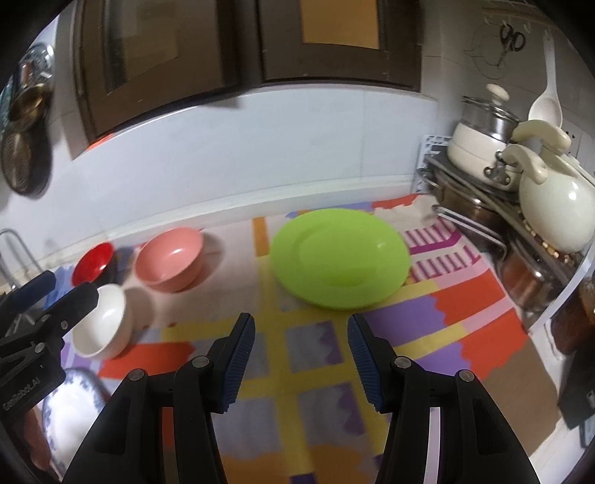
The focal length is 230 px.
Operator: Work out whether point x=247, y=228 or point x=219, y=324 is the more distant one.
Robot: point x=247, y=228
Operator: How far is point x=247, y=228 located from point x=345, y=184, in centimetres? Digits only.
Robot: 21.3
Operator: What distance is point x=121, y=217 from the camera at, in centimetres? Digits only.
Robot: 37.2
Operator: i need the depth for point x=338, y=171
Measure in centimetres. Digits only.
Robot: 42.7
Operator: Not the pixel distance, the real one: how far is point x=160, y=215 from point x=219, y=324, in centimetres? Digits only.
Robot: 27.3
